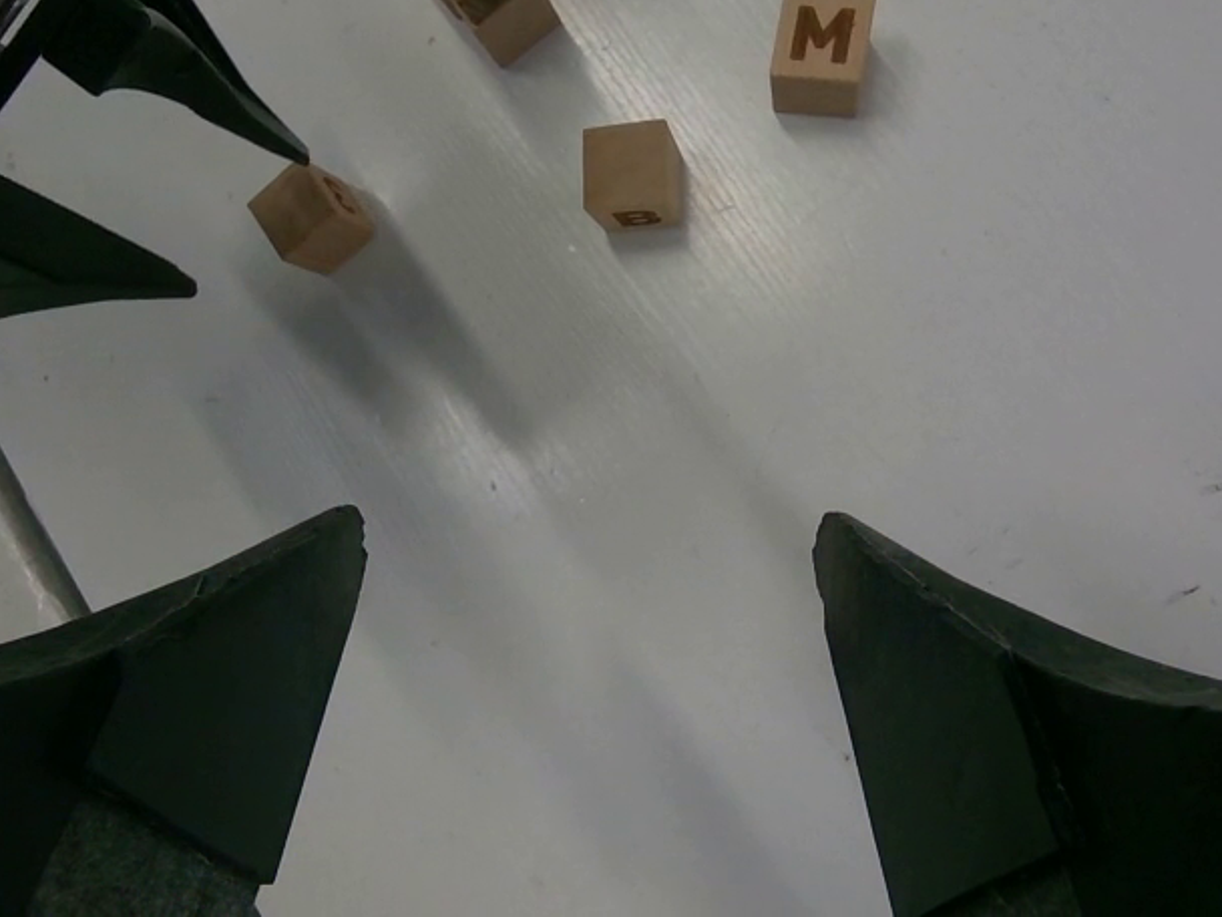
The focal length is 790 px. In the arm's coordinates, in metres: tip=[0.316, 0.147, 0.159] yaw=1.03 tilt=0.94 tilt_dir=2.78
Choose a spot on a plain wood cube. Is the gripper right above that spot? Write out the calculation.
Plain wood cube: at (632, 163)
Where the gripper would land: (699, 496)
Error right in the picture ≈ -0.018 m
Error up in the picture ≈ 0.115 m
Picture right, in the arm's axes = (cos(yaw), sin(yaw)) = (cos(1.03), sin(1.03)) = (0.515, 0.857)
Picture up, in the arm's axes = (-sin(yaw), cos(yaw)) = (-0.857, 0.515)
Move = error right × picture right + error up × picture up = -0.018 × (0.515, 0.857) + 0.115 × (-0.857, 0.515) = (-0.108, 0.044) m
Goal = tip + move = (0.316, 0.147) + (-0.108, 0.044) = (0.208, 0.191) m
Distance to move = √((-0.108)² + 0.044²) = 0.117 m
Lined up (within 0.02 m)? 0.117 ≥ 0.02, so no
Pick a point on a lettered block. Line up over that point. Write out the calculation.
Lettered block: at (825, 27)
Where the gripper would land: (699, 496)
Error right in the picture ≈ 0.047 m
Error up in the picture ≈ 0.155 m
Picture right, in the arm's axes = (cos(yaw), sin(yaw)) = (cos(1.03), sin(1.03)) = (0.515, 0.857)
Picture up, in the arm's axes = (-sin(yaw), cos(yaw)) = (-0.857, 0.515)
Move = error right × picture right + error up × picture up = 0.047 × (0.515, 0.857) + 0.155 × (-0.857, 0.515) = (-0.109, 0.120) m
Goal = tip + move = (0.316, 0.147) + (-0.109, 0.120) = (0.207, 0.267) m
Distance to move = √((-0.109)² + 0.120²) = 0.162 m
Already lined up (within 0.02 m)? 0.162 ≥ 0.02, so no
